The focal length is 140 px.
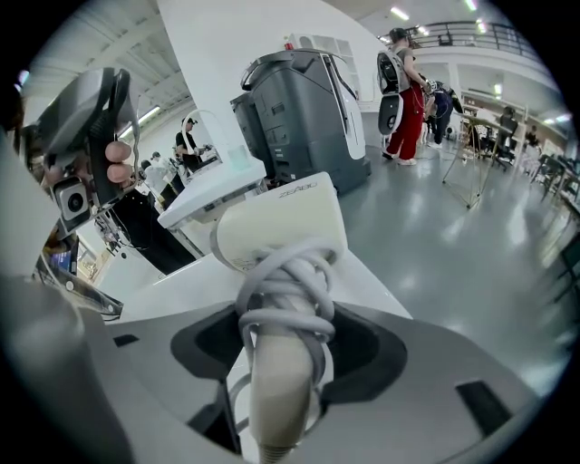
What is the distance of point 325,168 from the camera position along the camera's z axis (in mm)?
822

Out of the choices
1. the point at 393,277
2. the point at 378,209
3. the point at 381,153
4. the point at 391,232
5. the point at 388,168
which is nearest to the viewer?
the point at 393,277

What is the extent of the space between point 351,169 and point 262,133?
83.5 centimetres

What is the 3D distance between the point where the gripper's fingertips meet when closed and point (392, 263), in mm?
688

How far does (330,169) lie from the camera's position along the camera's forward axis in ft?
2.750

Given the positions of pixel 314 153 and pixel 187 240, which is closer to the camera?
pixel 187 240

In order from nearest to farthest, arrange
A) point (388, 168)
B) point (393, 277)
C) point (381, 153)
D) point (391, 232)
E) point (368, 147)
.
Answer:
point (393, 277) → point (391, 232) → point (388, 168) → point (381, 153) → point (368, 147)

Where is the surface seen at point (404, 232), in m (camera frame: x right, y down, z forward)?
(0.677, 0.000, 0.643)

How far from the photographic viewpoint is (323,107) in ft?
2.011

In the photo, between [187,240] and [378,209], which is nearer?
[187,240]

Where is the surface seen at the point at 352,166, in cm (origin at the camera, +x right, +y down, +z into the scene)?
(49.5, -49.4, 90.4)

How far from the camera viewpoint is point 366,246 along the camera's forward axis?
2.176 feet

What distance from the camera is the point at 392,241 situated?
24.79 inches

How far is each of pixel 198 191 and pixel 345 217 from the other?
82.6cm

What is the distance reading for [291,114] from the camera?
638 millimetres

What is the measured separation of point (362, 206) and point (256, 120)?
3.858 ft

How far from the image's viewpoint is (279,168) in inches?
40.61

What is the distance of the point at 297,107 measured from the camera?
60.2 centimetres

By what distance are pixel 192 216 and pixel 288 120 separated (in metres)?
0.731

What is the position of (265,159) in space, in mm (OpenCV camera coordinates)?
(-203, -693, 1191)

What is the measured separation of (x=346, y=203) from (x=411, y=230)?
47.6 centimetres

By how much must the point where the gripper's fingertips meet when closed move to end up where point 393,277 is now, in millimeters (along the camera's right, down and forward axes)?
(486, 150, 397)

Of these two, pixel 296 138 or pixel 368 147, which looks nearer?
pixel 296 138

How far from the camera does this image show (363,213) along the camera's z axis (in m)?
0.837

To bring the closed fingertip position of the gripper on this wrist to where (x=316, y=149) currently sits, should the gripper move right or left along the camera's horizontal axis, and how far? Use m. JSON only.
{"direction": "right", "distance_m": 0.188}

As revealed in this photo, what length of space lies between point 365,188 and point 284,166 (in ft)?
2.291

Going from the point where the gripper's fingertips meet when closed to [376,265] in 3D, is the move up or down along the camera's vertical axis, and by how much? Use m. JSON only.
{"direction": "down", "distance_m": 0.102}
